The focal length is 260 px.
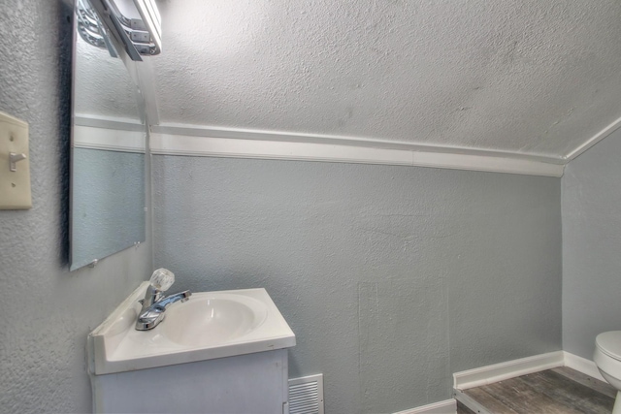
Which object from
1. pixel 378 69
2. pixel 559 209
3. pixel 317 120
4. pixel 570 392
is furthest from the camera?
pixel 559 209

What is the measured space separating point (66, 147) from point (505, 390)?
2258 millimetres

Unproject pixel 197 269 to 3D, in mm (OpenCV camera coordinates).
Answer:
(-499, 274, 1156)

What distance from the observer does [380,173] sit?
4.72 ft

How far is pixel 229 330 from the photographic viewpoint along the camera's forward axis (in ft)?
2.94

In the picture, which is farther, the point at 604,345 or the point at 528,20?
the point at 604,345

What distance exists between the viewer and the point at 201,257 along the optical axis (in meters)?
1.16

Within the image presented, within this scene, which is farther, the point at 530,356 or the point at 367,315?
the point at 530,356

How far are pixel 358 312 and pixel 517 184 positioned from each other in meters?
1.38

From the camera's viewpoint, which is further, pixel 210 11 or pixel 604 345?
pixel 604 345

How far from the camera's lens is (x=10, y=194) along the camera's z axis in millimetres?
343

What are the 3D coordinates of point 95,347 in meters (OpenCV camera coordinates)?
(-0.47, 0.30, 0.57)

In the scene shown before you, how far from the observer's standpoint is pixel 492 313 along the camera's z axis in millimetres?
1641

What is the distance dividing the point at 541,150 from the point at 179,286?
2.26 m

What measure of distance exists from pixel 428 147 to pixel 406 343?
3.59 ft

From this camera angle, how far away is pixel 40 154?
0.42m

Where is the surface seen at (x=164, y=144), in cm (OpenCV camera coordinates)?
(-63, -27, 113)

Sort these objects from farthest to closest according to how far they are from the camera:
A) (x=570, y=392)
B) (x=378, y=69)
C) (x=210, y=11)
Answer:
(x=570, y=392)
(x=378, y=69)
(x=210, y=11)

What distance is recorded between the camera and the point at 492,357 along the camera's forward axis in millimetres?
1636

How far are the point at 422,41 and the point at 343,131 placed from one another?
482 mm

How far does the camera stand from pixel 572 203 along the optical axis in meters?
1.81

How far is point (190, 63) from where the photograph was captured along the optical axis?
0.93m

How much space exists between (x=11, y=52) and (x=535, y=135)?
2112 millimetres
